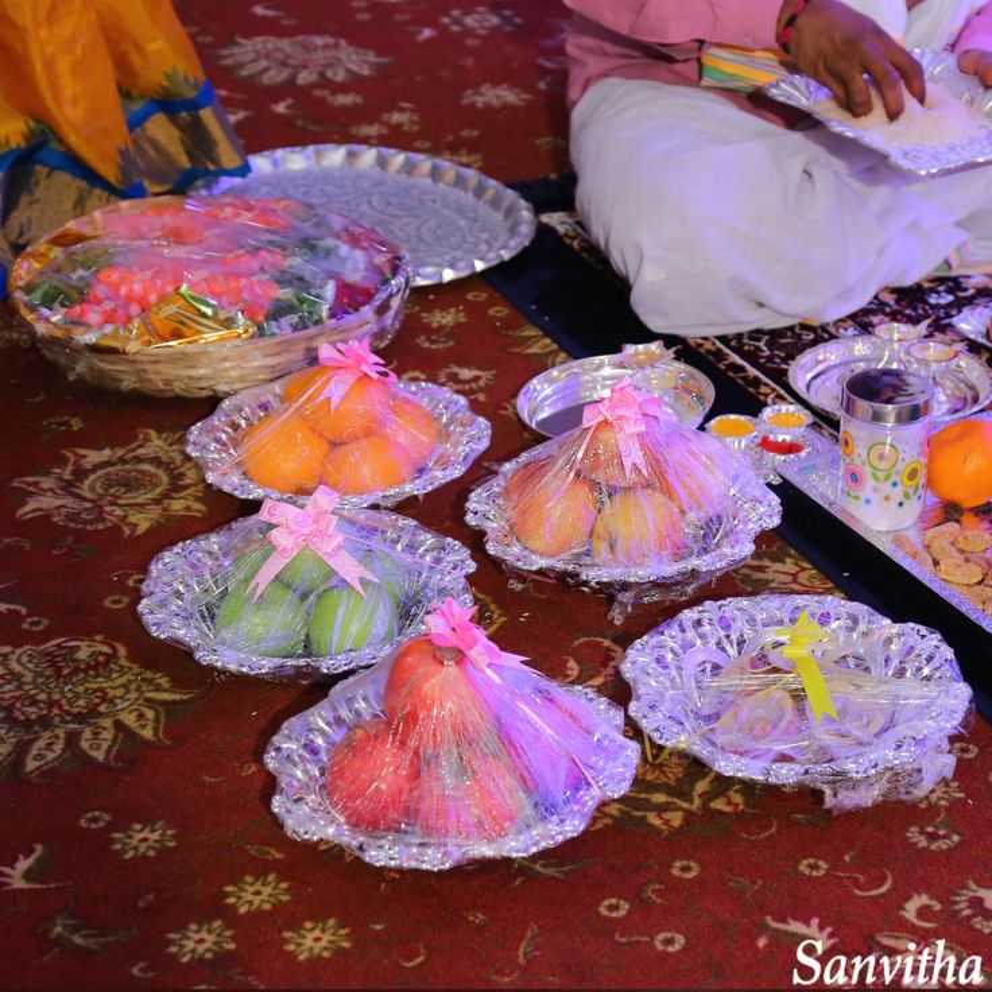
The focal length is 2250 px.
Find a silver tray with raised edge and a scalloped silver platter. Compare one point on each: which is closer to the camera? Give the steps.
Silver tray with raised edge: at (398, 201), depth ≈ 260.3 cm
Scalloped silver platter: at (396, 849), depth ≈ 159.1 cm
Depths: 159.1 < 260.3
Answer: scalloped silver platter
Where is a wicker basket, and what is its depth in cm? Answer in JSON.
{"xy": [209, 356], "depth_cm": 208.4}
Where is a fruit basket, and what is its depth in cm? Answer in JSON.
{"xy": [204, 291], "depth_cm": 210.4}
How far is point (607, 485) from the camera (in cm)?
185.5
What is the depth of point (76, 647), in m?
1.855
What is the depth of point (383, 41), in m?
3.341
